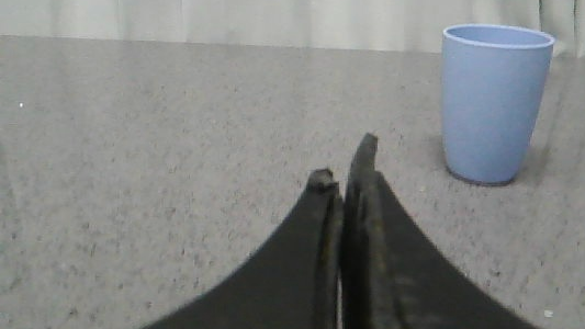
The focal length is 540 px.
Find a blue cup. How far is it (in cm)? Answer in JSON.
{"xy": [496, 64], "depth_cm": 35.8}
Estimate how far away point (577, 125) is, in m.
0.528
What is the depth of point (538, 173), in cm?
42.2
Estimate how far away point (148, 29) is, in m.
0.779
